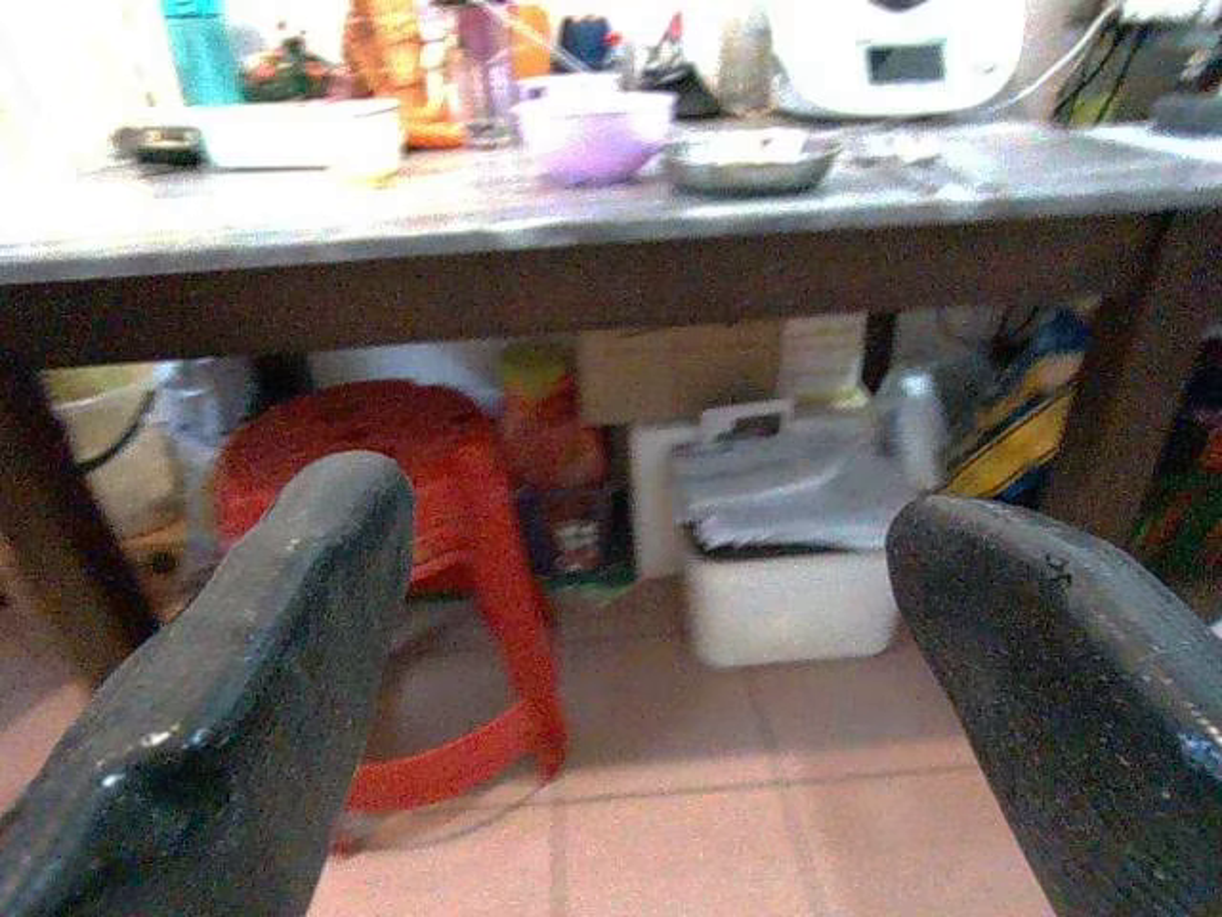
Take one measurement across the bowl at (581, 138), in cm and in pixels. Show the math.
True size ≈ 12.3 cm
Edge pixels: (524, 138), (667, 138)
Size in pixels = 667 − 524 = 143 px
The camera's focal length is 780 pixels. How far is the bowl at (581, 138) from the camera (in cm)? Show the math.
Depth = focal length × true size ÷ size in pixels = 780 × 12.3 ÷ 143 = 67.1 cm
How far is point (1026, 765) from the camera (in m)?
0.079
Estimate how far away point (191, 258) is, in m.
0.565
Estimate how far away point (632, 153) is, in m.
0.663
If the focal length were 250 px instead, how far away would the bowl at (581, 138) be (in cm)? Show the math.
Depth = focal length × true size ÷ size in pixels = 250 × 12.3 ÷ 143 = 21.5 cm
